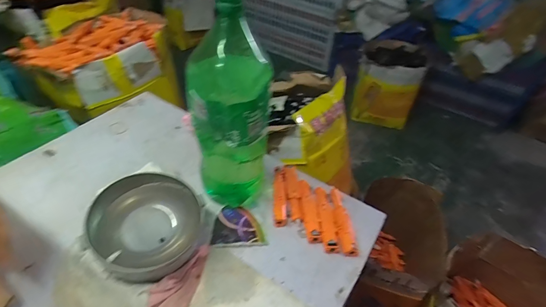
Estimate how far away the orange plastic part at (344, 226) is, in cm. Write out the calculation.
Opposite edges: (333, 188), (352, 256)
True size ≈ 11.5 cm
Apparent size = sqrt((352 - 333)^2 + (256 - 188)^2) = 71 px
Focal length ≈ 310 px
Depth = focal length * true size / apparent size = 310 * 11.5 / 71 = 50.2 cm
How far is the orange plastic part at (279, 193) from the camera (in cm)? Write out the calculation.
Opposite edges: (279, 167), (279, 226)
True size ≈ 10.3 cm
Apparent size = 226 - 167 = 59 px
Depth = focal length * true size / apparent size = 310 * 10.3 / 59 = 54.1 cm
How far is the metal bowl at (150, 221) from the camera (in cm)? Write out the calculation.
Opposite edges: (84, 228), (202, 228)
True size ≈ 16.7 cm
Apparent size = 202 - 84 = 118 px
Depth = focal length * true size / apparent size = 310 * 16.7 / 118 = 43.9 cm
